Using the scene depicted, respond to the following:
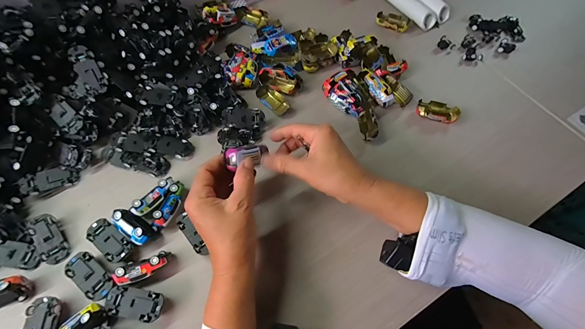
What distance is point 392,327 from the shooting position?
1.032ft

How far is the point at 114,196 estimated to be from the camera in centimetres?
37.9

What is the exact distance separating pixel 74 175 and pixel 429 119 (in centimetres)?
52.4

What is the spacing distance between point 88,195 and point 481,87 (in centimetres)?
62.0

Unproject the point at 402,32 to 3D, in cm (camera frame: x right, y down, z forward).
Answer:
(20.4, -24.6, 51.9)

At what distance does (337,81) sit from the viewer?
1.468 feet

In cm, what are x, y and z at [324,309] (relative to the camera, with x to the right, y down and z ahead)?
(3.7, 16.8, 32.3)

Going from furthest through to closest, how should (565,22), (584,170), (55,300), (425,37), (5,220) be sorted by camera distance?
(565,22) > (425,37) > (584,170) > (5,220) > (55,300)

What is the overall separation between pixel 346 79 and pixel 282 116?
0.389 ft

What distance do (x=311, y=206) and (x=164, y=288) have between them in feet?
0.659

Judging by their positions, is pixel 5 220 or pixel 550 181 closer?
pixel 5 220

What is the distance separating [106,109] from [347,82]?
14.29 inches

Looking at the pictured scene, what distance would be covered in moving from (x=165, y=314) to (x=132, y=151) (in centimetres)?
21.9

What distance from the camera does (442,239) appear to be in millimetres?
285

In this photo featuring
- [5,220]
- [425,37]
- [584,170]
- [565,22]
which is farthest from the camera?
[565,22]

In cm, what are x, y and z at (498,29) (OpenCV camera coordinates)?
(36.6, -23.9, 49.5)

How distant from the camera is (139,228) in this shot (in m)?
0.332

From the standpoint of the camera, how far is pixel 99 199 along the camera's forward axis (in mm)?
378

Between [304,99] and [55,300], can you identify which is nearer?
[55,300]

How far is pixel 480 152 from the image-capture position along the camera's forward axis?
0.424m

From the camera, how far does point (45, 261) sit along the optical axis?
334 millimetres

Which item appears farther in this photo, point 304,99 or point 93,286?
point 304,99

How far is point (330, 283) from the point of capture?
0.338 meters
